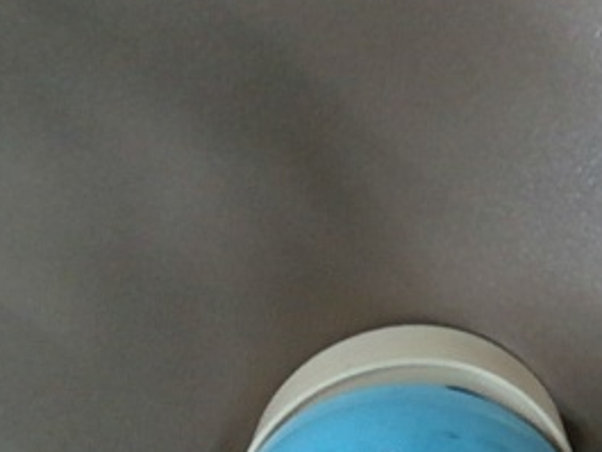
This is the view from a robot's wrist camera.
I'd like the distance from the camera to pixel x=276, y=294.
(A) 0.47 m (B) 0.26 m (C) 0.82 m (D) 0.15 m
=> (D) 0.15 m
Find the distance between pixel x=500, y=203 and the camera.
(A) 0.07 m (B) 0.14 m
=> (B) 0.14 m
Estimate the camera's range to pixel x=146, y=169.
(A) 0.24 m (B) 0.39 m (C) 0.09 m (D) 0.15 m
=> (D) 0.15 m
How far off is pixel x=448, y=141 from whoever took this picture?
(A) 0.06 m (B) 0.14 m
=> (B) 0.14 m
